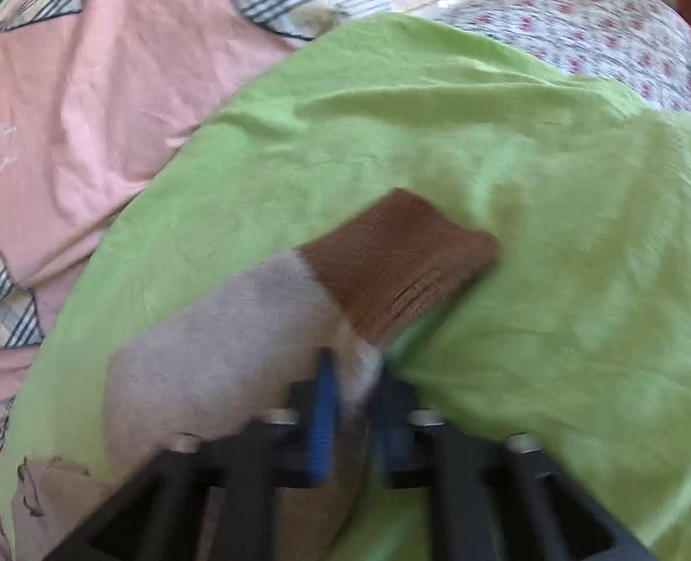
The depth of point (99, 375) is 22.0 centimetres.
distance from point (99, 375) to point (521, 340) is roughly 32.0 centimetres
The distance separating point (196, 43) and point (368, 303) is roughly 33.0 centimetres.
Seen from the camera, of point (308, 11) and point (521, 340) the further one is point (308, 11).
The actual distance between point (497, 152) and point (308, 11) is close to 27.1 centimetres.
The estimated depth of point (368, 303) from the camera is 11.8 centimetres.
Measured from the camera, point (497, 152) is 14.8 centimetres away.
From the look of it, point (547, 249) is 11.1 centimetres from the camera.
